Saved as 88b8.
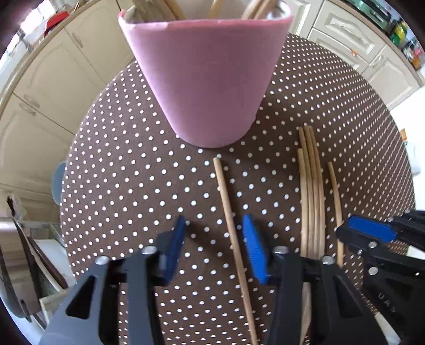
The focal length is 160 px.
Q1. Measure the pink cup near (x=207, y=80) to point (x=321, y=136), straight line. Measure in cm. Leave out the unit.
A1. 14.1

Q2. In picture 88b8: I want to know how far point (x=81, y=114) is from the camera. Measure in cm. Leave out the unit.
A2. 76.5

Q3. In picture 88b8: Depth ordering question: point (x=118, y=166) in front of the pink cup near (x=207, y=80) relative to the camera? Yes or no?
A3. No.

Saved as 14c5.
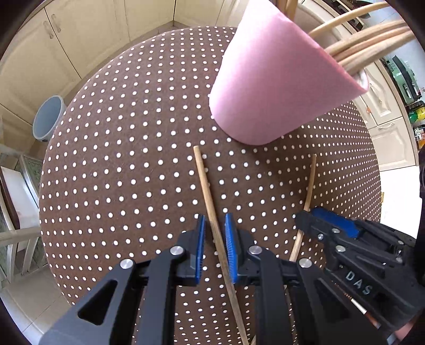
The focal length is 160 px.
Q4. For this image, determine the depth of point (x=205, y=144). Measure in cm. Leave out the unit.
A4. 13.6

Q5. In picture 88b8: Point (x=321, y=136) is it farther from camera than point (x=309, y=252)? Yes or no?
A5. Yes.

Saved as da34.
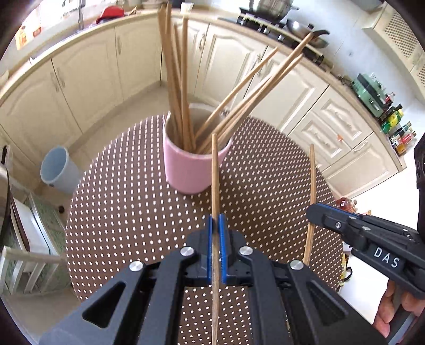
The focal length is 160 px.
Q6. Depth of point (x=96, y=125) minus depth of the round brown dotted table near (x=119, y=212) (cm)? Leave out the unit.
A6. 76.5

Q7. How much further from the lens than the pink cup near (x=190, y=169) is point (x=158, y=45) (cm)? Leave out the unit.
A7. 75.6

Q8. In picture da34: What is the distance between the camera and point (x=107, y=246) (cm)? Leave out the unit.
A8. 19.4

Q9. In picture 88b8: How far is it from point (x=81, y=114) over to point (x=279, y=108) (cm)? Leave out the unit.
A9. 118.6

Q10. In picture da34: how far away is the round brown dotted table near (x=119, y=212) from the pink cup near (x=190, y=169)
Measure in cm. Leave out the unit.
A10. 13.8

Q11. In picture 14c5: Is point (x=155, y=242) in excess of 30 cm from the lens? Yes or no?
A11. No.

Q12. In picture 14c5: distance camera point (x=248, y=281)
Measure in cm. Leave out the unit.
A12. 6.9

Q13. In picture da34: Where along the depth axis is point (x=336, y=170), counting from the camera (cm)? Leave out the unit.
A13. 100.1

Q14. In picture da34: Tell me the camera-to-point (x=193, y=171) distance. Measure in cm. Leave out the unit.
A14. 18.9

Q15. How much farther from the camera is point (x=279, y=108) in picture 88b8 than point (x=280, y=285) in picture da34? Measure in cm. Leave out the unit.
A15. 8.0

